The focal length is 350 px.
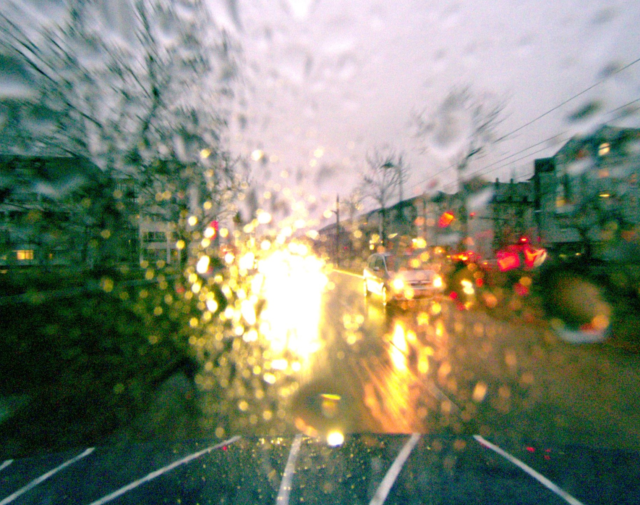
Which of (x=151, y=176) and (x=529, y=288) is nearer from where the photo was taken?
(x=151, y=176)

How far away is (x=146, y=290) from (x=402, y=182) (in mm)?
15679

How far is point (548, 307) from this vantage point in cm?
949

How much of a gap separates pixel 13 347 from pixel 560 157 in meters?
64.7

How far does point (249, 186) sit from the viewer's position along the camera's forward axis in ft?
66.8

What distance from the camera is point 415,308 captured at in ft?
35.1

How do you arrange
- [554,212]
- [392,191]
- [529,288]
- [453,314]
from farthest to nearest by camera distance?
[554,212] > [392,191] > [529,288] > [453,314]

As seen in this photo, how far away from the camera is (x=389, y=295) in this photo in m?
10.9

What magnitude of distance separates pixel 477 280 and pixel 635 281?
6.44 meters

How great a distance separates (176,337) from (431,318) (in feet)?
23.9

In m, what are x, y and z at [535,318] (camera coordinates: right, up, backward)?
(4.60, -1.42, -7.71)

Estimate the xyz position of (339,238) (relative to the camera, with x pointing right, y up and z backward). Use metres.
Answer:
(1.95, 1.51, -37.69)

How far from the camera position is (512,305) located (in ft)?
31.7

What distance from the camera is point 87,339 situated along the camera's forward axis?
20.6 feet

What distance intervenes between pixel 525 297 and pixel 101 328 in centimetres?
1202

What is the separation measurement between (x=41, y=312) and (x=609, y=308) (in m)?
15.3

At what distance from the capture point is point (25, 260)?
62.4 m

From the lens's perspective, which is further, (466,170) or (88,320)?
(466,170)

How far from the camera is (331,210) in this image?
37.7 m

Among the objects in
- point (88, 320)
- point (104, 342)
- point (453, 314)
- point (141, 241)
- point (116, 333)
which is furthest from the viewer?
point (141, 241)

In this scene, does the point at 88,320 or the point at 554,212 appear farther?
the point at 554,212

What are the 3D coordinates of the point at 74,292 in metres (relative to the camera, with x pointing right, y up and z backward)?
(-10.88, -1.78, -14.71)

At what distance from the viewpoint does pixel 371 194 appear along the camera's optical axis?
79.0 ft
